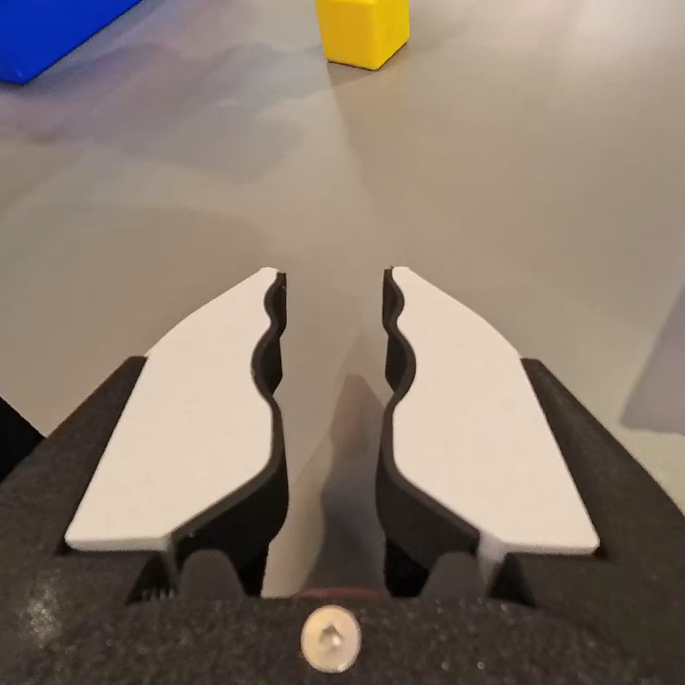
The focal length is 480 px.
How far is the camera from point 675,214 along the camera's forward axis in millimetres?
194

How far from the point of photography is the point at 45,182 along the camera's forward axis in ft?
0.895

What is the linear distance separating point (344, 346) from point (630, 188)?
144mm

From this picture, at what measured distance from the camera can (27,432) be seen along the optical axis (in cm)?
34.1

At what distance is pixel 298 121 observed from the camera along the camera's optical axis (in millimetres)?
268

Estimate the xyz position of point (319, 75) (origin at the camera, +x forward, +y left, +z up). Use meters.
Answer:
(0.291, 0.015, 0.172)

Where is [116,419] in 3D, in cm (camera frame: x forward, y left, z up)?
(8.0, 3.8, -1.2)

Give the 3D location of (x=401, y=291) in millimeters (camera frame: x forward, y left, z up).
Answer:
(114, -14, 13)

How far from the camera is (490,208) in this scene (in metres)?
0.211

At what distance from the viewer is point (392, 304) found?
4.77 inches

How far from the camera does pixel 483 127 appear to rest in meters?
0.241

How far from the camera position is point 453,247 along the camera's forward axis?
203 millimetres

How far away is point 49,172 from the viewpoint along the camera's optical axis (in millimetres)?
278
